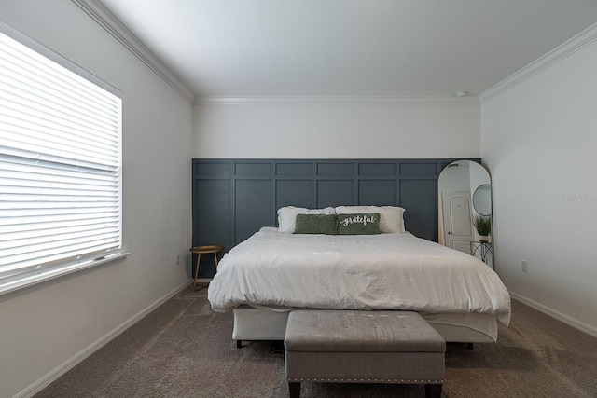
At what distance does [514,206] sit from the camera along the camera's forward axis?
3.36m

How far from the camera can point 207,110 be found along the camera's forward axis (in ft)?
13.4

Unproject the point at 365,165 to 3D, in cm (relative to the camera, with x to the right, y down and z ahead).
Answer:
(94, -47, 406)

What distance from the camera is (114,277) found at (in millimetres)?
2359

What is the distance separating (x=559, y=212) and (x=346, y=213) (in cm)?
208

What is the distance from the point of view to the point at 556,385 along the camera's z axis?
174 centimetres

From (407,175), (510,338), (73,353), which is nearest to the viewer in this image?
(73,353)

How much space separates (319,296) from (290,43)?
2215 mm

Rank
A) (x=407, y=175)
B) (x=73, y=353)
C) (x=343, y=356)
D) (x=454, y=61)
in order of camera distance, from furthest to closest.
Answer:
(x=407, y=175) > (x=454, y=61) > (x=73, y=353) > (x=343, y=356)

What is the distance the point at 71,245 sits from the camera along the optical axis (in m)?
1.96

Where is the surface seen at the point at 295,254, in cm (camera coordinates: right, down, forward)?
(-2, 41, 211)

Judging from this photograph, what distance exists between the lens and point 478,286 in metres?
1.94

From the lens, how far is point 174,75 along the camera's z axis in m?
3.36

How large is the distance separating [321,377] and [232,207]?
2854 mm

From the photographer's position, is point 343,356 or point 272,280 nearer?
point 343,356

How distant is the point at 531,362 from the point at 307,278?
1645 mm

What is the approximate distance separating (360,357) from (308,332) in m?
0.30

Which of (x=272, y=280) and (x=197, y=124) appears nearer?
(x=272, y=280)

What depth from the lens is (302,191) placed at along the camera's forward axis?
4.06 m

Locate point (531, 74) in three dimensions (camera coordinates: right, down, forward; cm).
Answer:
(252, -135, 312)

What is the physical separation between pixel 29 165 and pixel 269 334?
1828 mm

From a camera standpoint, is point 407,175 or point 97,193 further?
point 407,175

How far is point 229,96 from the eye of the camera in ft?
13.1
